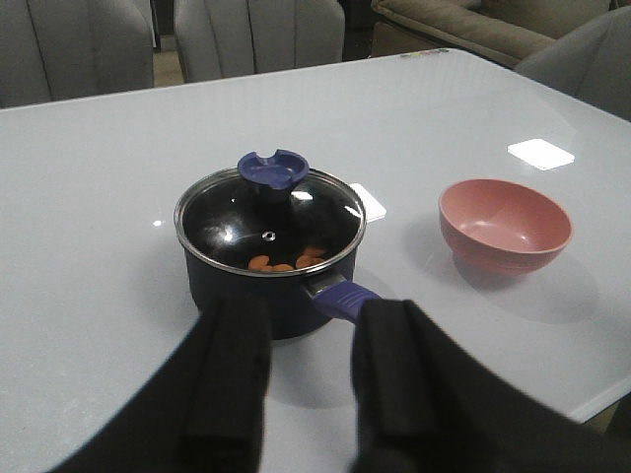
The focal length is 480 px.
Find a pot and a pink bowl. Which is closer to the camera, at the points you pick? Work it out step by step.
Pot: pixel (270, 227), depth ≈ 42.0 cm
Pink bowl: pixel (505, 229), depth ≈ 55.4 cm
Compare the depths: 42.0 < 55.4
Closer to the camera: pot
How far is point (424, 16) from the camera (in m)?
1.709
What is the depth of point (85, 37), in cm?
117.6
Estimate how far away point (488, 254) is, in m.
0.463
